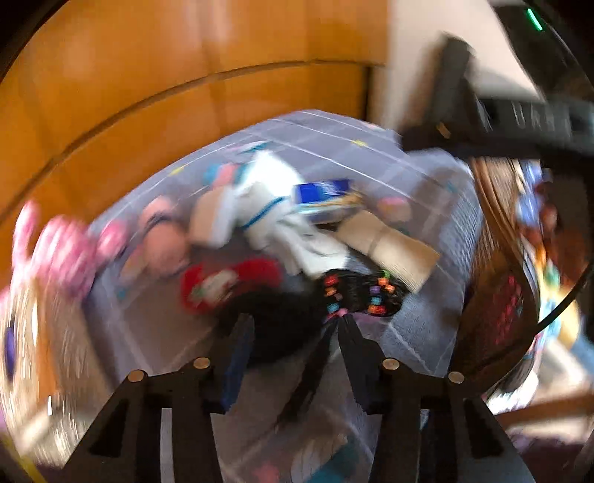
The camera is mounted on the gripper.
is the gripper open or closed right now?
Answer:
the gripper is open, with a gap between its fingers.
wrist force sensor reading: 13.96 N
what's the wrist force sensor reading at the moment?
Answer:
the wrist force sensor reads 13.96 N.
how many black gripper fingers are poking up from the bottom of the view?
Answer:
there are two black gripper fingers.
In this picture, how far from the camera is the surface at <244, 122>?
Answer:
0.534 metres.
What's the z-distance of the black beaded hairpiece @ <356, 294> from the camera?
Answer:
0.187 metres.
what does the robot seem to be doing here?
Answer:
it seems to be reaching for the black item with colorful beads on a cluttered table.
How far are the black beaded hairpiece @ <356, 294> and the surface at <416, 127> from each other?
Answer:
0.137 metres.
